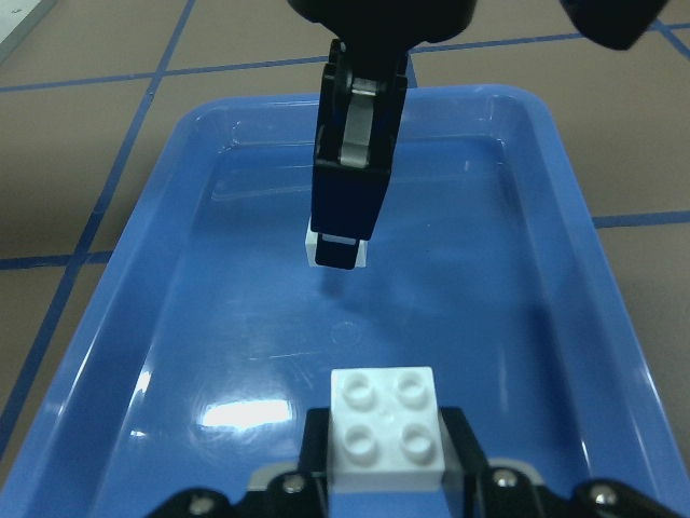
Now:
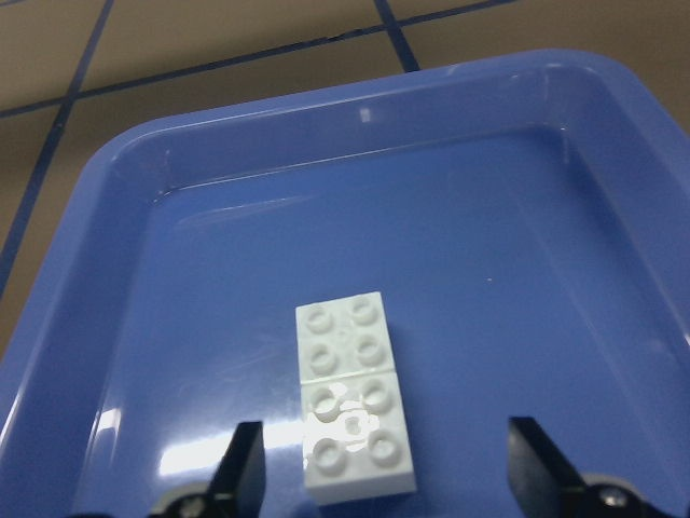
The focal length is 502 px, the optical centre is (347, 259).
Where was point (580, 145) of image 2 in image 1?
[510, 152]
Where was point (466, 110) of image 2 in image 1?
[439, 119]
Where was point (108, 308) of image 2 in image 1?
[187, 213]
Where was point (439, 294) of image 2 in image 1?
[398, 230]
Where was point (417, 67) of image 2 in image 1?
[416, 85]
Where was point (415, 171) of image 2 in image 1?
[399, 155]
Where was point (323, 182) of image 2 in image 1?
hidden
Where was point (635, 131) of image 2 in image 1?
[537, 145]
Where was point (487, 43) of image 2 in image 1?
[470, 75]
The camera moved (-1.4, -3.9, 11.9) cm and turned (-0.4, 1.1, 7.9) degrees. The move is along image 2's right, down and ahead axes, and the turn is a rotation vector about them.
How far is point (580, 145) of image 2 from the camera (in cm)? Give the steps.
In image 1: (510, 152)
Lens distortion: small
Without the rotation = (510, 152) rotated by (0.4, -1.1, -7.9) degrees = (483, 128)
Shift in x = 483 - 580 = -97 px
Pixels from centre = 483 - 347 = 136 px
Depth = (focal length * move right - pixels from centre * move ahead) / shift = (502 * (-1.4) - 136 * 11.9) / (-97) = (-702.8 - 1618.4) / (-97) = -2321.2 / (-97) = 23.9 cm
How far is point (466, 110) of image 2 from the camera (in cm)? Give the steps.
In image 1: (439, 119)
Lens distortion: small
Without the rotation = (439, 119) rotated by (0.4, -1.1, -7.9) degrees = (409, 105)
Shift in x = 409 - 466 = -57 px
Pixels from centre = 409 - 347 = 62 px
Depth = (focal length * move right - pixels from centre * move ahead) / shift = (502 * (-1.4) - 62 * 11.9) / (-57) = (-702.8 - 737.8) / (-57) = -1440.6 / (-57) = 25.3 cm
